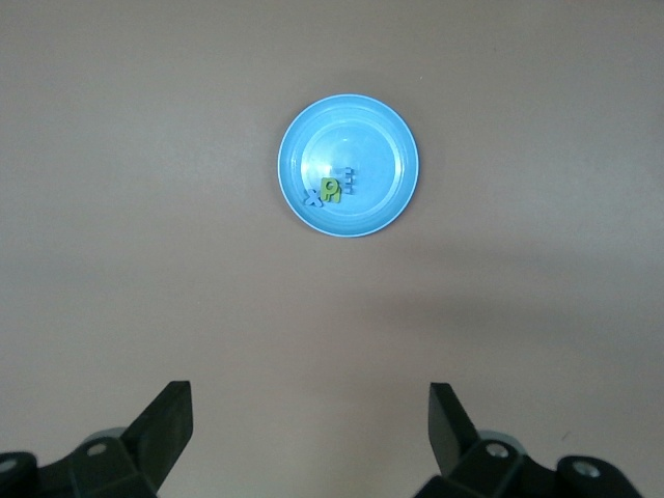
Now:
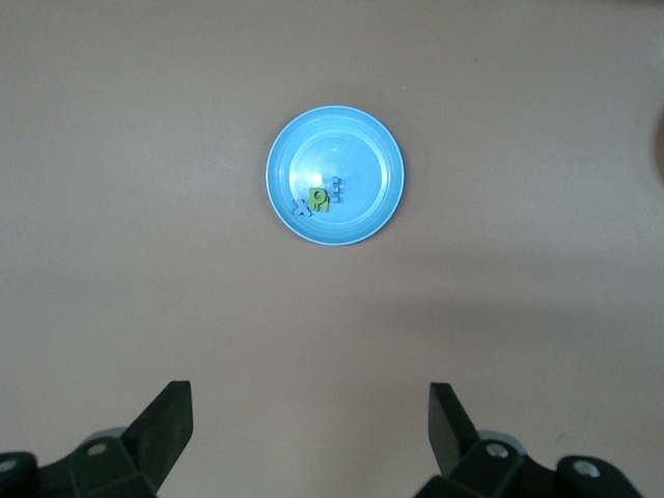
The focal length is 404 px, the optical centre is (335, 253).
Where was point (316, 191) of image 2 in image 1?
[329, 181]
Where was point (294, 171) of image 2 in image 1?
[306, 161]
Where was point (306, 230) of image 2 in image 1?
[317, 221]
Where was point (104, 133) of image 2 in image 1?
[113, 117]
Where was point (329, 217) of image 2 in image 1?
[341, 208]
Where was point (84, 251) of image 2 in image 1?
[91, 237]
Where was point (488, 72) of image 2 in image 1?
[507, 63]
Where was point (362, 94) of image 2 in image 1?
[378, 83]
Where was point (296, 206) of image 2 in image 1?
[307, 197]
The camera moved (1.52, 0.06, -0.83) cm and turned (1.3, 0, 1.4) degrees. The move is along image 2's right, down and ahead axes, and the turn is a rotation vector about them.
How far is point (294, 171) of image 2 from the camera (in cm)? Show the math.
In image 1: (306, 161)
Lens distortion: small
Without the rotation = (306, 161) rotated by (-1.3, 0, -1.4) degrees = (304, 171)
Parallax in x = 304 - 294 = 10 px
Pixels from centre = 304 - 335 = -31 px
Depth = (focal length × move right - pixels from centre × move ahead) / parallax = (404 × 1.52 - (-31) × (-0.83)) / 10 = (614.08 - 25.73) / 10 = 588.35 / 10 = 58.8 cm
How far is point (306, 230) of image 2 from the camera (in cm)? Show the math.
In image 1: (317, 221)
Lens distortion: small
Without the rotation = (317, 221) rotated by (-1.3, 0, -1.4) degrees = (316, 231)
Parallax in x = 316 - 306 = 10 px
Pixels from centre = 316 - 335 = -19 px
Depth = (focal length × move right - pixels from centre × move ahead) / parallax = (404 × 1.52 - (-19) × (-0.83)) / 10 = (614.08 - 15.77) / 10 = 598.31 / 10 = 59.8 cm
